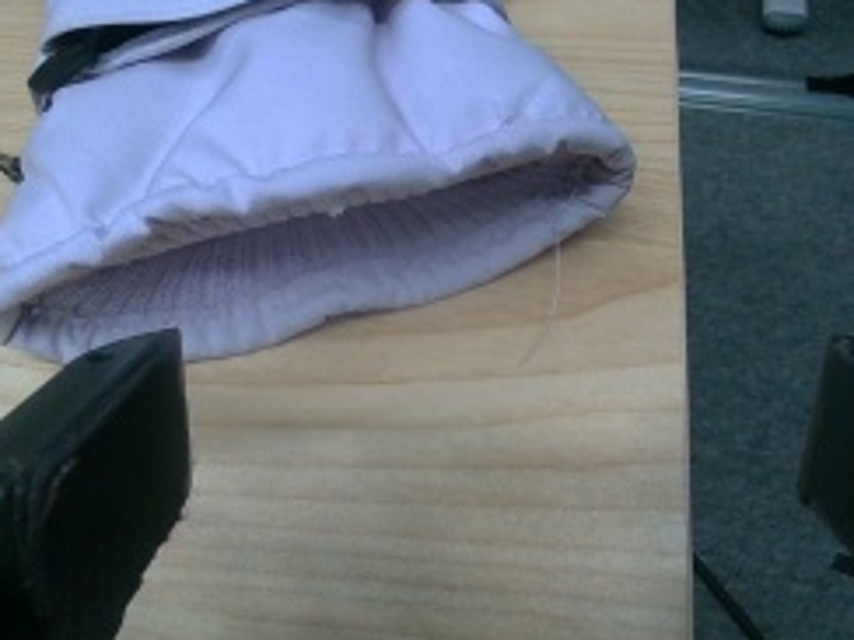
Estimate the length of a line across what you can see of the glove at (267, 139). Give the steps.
True size ~ 10.7 cm
Endpoints: (29, 139), (624, 139)
Apparent size = 624 - 29 = 595 px
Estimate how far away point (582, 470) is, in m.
0.125
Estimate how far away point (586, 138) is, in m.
0.131
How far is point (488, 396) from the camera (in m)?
0.134
